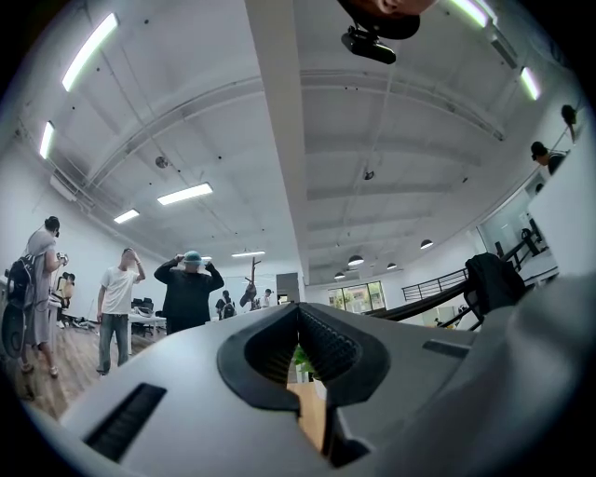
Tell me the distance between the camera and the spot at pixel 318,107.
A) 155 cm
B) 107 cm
A
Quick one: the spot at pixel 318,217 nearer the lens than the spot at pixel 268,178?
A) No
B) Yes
A
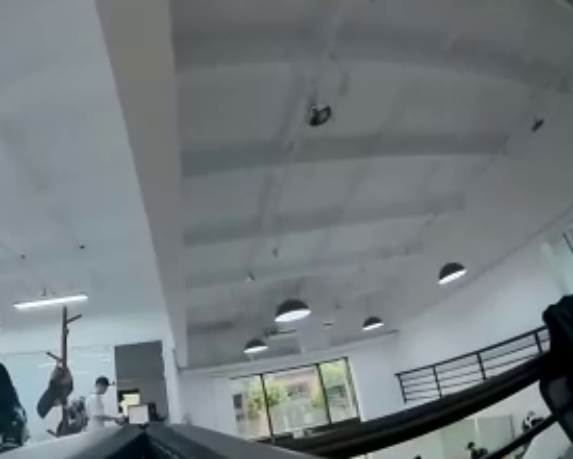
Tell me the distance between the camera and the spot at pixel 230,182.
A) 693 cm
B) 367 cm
B
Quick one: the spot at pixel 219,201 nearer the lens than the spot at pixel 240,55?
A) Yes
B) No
B
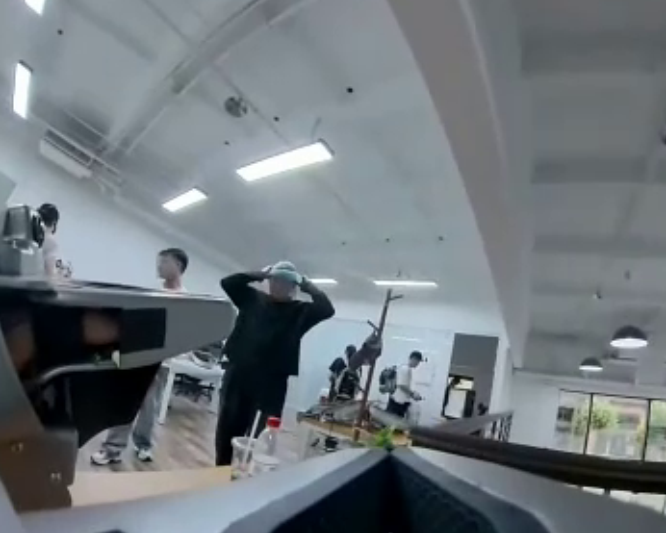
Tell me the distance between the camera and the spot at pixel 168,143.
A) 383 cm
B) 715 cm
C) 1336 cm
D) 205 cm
A
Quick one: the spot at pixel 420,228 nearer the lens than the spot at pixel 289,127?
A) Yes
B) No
B
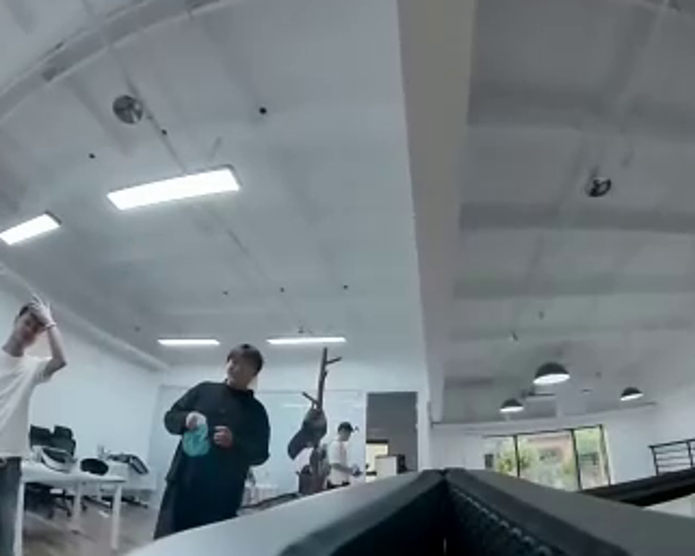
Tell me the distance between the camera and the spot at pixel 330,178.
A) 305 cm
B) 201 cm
A
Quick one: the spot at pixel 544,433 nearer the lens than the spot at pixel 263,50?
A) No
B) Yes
A
